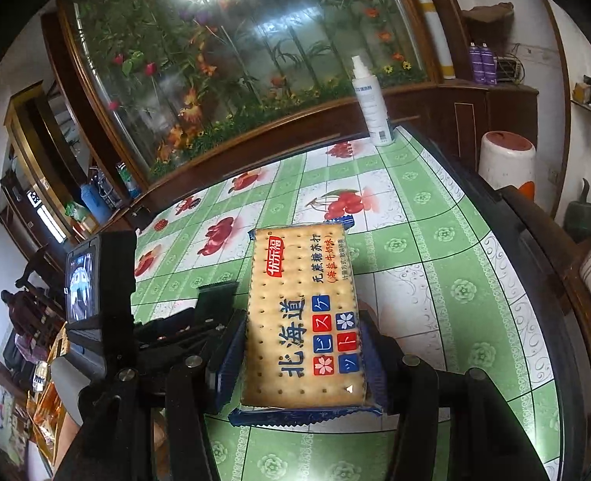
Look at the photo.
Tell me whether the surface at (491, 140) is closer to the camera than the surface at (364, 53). Yes.
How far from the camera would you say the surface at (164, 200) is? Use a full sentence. The estimated depth of the surface at (164, 200) from the camera is 1384 millimeters.
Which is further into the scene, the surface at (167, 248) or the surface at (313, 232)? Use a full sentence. Of the surface at (167, 248) and the surface at (313, 232), the more distant from the viewpoint is the surface at (167, 248).
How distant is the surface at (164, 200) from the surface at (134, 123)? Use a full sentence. distance from the surface at (134, 123) to the surface at (164, 200) is roughly 569 millimeters
